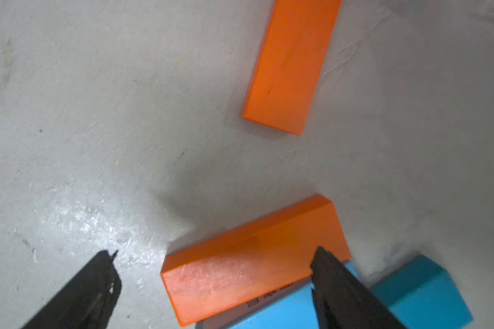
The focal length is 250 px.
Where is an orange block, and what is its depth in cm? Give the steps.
Location: (254, 259)
Endpoints: (168, 294), (340, 225)
Apparent size = sqrt((340 - 168)**2 + (294 - 225)**2) = 185 px
True size ~ 8.9 cm
Depth = focal length * true size / apparent size = 250 * 8.9 / 185 = 12.0 cm
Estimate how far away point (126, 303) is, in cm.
13.7
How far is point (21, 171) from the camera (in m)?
0.132
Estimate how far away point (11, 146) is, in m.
0.132
